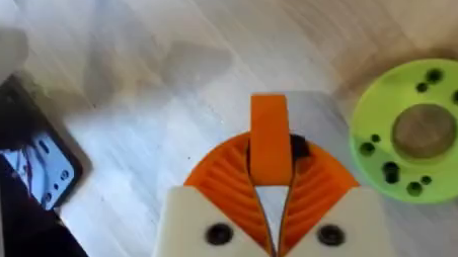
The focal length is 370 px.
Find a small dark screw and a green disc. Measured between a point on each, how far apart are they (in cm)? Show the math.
Small dark screw: at (330, 235), depth ~ 14.5 cm
Green disc: at (439, 82), depth ~ 22.0 cm
Difference in the image plane ~ 10.6 cm
Depth difference = 22.0 - 14.5 = 7.5 cm
Distance = sqrt(difference in the image plane**2 + depth difference**2) = sqrt(10.6**2 + 7.5**2) = 13.0 cm
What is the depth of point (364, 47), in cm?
25.0
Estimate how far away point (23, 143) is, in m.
0.383
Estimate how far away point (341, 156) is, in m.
0.268
